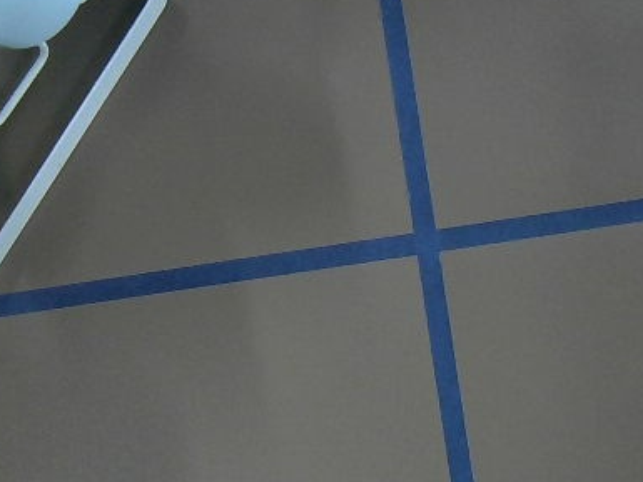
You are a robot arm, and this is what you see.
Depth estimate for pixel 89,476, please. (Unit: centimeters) Roughly 34.4 cm
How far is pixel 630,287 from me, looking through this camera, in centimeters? Roughly 33.1 cm
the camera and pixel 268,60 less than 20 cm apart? No
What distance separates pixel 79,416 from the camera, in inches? Roughly 13.7 in
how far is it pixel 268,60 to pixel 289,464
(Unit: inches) Roughly 7.0 in
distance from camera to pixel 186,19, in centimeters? Roughly 35.9 cm
